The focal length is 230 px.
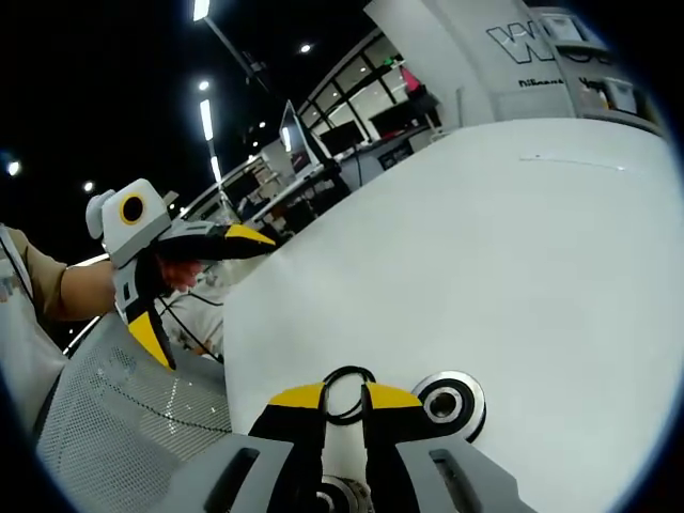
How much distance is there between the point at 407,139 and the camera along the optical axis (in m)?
1.80

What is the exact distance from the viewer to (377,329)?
180 mm

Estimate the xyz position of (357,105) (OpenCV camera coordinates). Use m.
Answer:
(0.222, -2.838, 3.108)

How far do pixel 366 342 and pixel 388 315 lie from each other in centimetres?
3.0

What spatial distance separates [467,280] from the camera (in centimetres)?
16.8

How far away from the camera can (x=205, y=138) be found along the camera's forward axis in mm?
2630

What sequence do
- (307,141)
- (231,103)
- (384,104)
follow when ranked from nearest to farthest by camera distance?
(307,141) → (231,103) → (384,104)

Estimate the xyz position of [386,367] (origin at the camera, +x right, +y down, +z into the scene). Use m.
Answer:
(0.029, 0.067, 0.147)

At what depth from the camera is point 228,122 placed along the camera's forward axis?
2.71 meters

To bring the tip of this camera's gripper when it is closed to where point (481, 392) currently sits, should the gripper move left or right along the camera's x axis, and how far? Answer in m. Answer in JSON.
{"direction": "right", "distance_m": 0.064}

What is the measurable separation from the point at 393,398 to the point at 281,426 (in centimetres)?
4.9

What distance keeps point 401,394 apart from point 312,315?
0.544ft

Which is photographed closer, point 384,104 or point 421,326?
point 421,326

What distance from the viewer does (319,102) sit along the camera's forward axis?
11.574 ft

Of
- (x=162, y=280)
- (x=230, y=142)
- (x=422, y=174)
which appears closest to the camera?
(x=162, y=280)

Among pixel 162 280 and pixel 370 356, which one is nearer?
pixel 370 356

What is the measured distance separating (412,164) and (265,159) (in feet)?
14.39

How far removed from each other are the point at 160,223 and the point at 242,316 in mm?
214

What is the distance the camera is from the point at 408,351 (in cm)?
14.8

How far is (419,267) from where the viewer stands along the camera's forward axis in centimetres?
21.4

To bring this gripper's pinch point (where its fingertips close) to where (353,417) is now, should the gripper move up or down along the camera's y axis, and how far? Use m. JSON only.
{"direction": "down", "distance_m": 0.033}

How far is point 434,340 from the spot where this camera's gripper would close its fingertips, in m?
0.06

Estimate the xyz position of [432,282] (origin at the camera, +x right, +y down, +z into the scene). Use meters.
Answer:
(0.077, 0.010, 0.188)

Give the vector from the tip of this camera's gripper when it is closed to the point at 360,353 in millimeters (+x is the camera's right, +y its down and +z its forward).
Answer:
(9, 2, 44)

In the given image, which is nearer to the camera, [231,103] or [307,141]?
[307,141]

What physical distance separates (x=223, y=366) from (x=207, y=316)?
71.2cm

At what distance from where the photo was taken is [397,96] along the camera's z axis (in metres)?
2.51
